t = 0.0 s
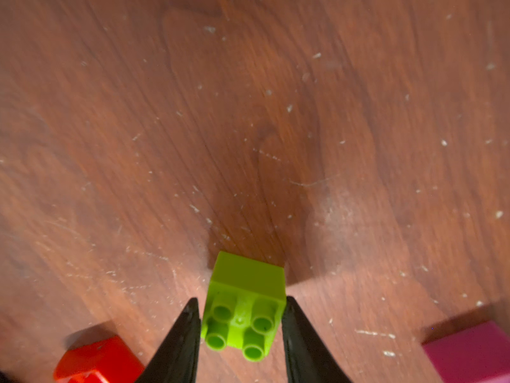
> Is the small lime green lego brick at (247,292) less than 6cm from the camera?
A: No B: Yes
A
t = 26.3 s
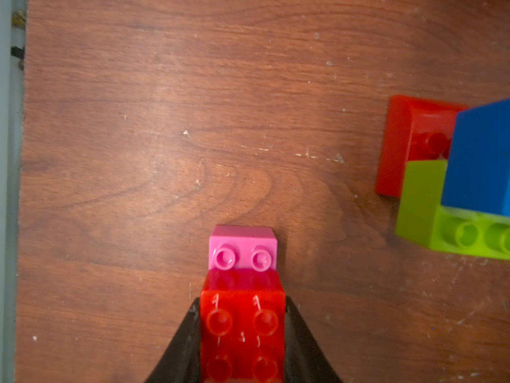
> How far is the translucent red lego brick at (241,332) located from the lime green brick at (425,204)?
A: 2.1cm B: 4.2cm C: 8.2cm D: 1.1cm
C
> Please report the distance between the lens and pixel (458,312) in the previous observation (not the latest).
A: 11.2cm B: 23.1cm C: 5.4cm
A
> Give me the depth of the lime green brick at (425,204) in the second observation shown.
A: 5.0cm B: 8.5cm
B
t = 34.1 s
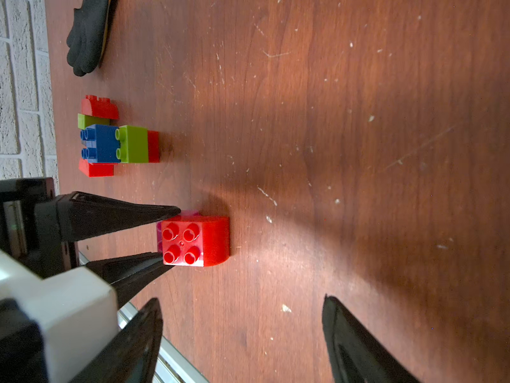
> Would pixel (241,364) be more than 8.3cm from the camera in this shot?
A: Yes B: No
A
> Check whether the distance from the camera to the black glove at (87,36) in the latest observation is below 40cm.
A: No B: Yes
B
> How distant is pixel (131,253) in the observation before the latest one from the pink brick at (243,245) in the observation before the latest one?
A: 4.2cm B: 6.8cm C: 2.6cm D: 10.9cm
B
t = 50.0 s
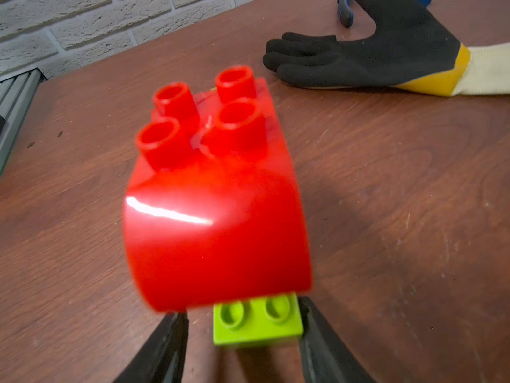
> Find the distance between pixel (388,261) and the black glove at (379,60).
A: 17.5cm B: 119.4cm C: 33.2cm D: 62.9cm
A
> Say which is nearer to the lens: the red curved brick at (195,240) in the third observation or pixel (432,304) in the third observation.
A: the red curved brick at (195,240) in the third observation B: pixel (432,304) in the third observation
B
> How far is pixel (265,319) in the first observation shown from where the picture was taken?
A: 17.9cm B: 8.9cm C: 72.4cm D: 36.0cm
B
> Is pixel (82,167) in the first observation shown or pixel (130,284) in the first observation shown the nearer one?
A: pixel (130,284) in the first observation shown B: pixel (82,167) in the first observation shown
B
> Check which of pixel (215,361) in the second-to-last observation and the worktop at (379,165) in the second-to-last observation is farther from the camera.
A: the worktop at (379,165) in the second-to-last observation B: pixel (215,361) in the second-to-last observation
B
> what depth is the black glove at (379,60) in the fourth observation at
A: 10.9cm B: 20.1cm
B
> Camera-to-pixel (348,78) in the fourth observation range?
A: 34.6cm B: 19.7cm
B
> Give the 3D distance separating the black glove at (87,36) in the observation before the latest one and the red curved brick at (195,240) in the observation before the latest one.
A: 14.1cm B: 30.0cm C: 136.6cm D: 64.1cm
B
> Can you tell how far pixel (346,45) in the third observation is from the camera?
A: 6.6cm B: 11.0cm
B
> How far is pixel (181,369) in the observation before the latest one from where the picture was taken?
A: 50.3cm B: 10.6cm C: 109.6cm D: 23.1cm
D
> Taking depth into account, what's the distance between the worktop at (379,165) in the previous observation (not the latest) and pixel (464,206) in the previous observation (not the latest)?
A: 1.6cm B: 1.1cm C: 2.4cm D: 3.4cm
D
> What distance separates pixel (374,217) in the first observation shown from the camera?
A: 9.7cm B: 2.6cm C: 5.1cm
A
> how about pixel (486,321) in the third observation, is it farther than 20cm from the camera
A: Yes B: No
B
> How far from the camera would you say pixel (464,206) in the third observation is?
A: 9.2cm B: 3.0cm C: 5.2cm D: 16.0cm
A
